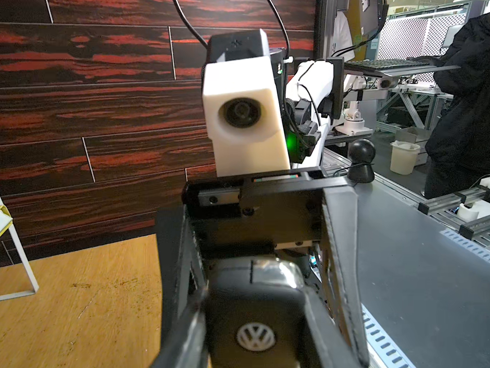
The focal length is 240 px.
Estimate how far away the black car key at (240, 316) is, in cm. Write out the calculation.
Physical span ≈ 2.8 cm
Endpoints: (206, 316), (303, 316)
Apparent span = 303 - 206 = 97 px
Depth = focal length · physical span / apparent span = 240 · 2.8 / 97 = 6.9 cm
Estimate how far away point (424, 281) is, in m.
0.503
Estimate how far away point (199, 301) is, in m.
0.073
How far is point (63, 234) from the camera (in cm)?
60.8
